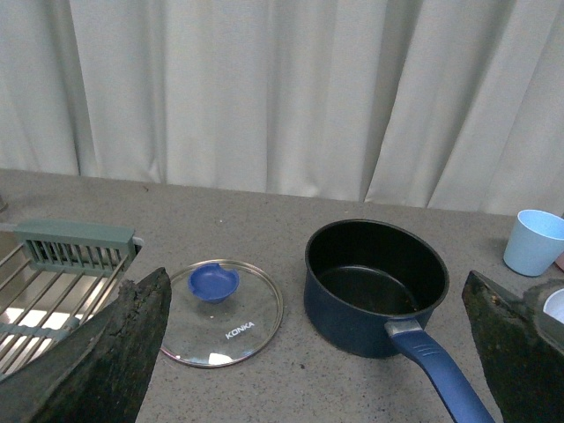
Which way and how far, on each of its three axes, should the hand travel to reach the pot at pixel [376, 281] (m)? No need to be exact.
0.13 m to the right, 0.27 m down and 0.32 m forward.
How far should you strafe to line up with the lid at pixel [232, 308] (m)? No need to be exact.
0.07 m to the left.
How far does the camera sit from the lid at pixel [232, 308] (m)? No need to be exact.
0.46 m.
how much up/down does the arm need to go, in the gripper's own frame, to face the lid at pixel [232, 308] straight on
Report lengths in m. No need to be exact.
0.27 m down.
